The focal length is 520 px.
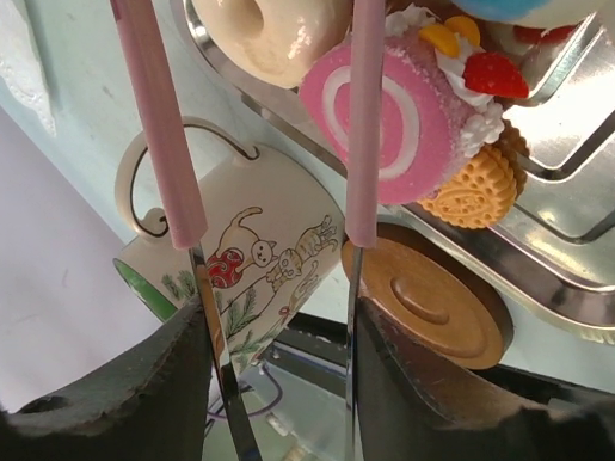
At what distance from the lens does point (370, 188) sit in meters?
0.128

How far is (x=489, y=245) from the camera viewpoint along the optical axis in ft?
0.767

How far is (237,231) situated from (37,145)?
702 mm

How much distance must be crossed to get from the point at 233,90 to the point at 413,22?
13.8 cm

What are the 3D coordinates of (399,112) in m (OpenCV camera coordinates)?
(0.028, -0.036, 0.161)

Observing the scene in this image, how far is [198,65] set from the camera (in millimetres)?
301

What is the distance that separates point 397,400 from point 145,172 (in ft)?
1.607

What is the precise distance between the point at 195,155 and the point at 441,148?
28.0 cm

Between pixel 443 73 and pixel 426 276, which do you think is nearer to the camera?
pixel 443 73

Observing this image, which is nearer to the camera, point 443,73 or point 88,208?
point 443,73

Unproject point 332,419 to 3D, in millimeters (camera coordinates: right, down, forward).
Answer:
(36, 273, 739)

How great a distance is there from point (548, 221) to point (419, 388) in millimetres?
151

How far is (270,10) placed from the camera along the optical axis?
0.575 feet

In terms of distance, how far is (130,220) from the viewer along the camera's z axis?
0.264 metres

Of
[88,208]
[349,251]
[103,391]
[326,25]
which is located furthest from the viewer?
[88,208]

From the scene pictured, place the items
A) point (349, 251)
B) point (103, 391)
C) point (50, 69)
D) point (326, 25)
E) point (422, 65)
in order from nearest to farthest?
point (103, 391)
point (422, 65)
point (326, 25)
point (349, 251)
point (50, 69)

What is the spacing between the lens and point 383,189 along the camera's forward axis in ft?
0.589

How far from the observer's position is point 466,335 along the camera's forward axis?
295 mm

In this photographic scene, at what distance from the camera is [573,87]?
0.160 metres

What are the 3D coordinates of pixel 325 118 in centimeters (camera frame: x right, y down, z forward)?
(0.6, -3.9, 18.2)

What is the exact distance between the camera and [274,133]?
0.986 feet

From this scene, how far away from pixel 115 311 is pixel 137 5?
982 millimetres

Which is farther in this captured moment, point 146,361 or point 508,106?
point 508,106
